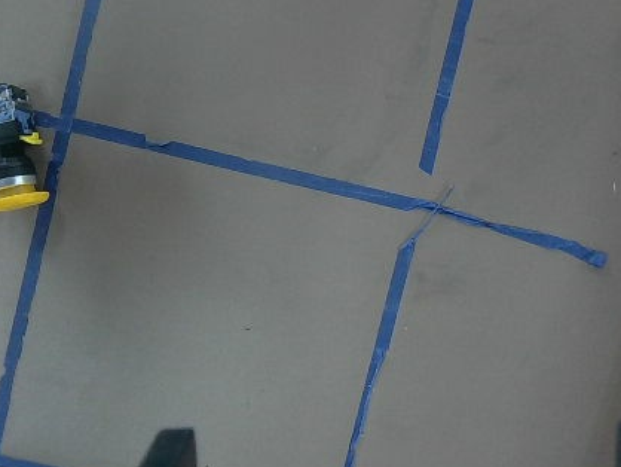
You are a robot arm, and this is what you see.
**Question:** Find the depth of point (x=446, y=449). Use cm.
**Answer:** 48.3 centimetres

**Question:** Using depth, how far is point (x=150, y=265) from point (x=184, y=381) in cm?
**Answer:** 8.3 centimetres

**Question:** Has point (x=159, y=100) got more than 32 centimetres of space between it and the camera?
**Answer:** Yes

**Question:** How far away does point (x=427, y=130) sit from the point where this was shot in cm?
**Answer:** 46.0 centimetres

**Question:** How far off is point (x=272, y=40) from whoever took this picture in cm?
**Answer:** 45.8 centimetres

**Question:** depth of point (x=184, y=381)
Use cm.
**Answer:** 48.7 centimetres

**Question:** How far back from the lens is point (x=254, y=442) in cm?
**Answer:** 48.9 centimetres

